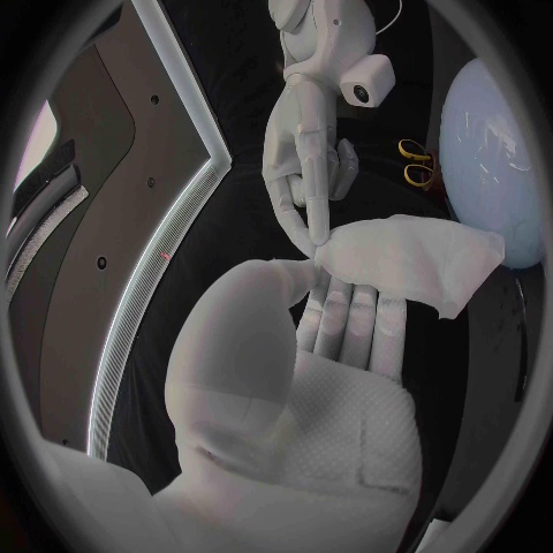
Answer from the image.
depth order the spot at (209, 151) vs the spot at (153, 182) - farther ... The spot at (209, 151).
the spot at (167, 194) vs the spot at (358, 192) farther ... The spot at (167, 194).
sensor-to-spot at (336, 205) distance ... 0.791 m.
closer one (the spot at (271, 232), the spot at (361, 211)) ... The spot at (361, 211).
